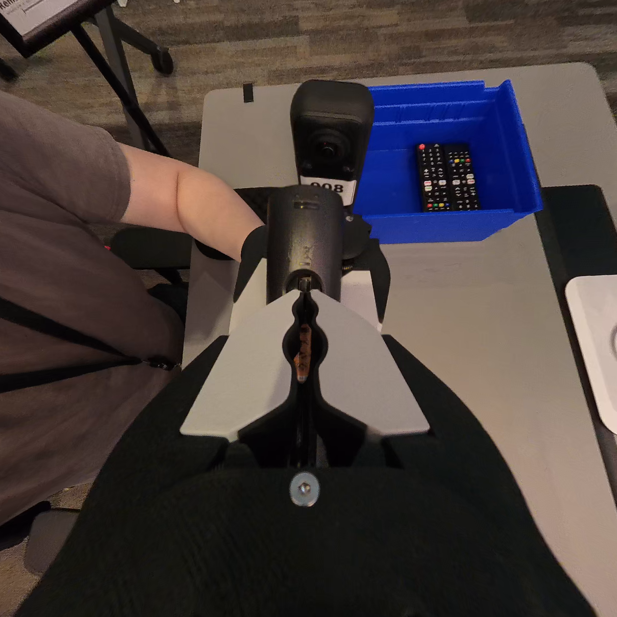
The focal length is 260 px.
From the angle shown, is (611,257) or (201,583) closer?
(201,583)

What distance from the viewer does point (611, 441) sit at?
346mm

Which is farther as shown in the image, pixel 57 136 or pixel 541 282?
pixel 541 282

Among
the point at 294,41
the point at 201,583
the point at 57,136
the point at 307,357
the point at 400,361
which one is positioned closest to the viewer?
the point at 201,583

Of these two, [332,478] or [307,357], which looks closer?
[332,478]

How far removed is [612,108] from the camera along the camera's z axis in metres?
1.37

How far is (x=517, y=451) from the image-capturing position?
34.8 centimetres

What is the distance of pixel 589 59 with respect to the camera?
1.44 m

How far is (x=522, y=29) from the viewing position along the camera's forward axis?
150.3 centimetres

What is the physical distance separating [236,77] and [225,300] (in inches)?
68.11

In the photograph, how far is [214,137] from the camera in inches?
19.50

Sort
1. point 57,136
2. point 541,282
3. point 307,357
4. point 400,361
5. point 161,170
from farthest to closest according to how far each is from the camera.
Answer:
point 541,282
point 161,170
point 57,136
point 307,357
point 400,361

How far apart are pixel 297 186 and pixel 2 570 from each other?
176.9 centimetres

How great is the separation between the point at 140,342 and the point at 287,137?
1.445 feet

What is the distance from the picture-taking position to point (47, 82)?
1.56 meters

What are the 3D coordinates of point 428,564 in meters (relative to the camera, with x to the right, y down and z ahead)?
(0.019, 0.041, 0.041)

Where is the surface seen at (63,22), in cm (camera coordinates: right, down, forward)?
(-48.6, -56.6, 51.2)

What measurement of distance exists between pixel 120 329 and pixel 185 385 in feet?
1.12

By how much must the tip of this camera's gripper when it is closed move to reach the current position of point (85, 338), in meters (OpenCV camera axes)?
(-0.254, 0.041, 0.152)

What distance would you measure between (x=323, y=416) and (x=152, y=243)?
2.057ft

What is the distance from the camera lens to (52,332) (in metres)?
0.27

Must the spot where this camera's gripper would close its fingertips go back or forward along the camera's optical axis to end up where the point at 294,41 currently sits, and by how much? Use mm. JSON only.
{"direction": "forward", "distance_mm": 1409}

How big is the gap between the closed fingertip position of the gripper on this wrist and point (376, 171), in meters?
0.41

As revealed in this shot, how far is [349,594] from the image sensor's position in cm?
3.8

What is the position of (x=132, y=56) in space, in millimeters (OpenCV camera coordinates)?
(-1068, -1530, 1571)

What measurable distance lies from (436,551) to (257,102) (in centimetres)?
66.0

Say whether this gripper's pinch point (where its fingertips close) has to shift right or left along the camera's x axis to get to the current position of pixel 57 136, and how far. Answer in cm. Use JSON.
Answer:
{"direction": "left", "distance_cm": 24.9}
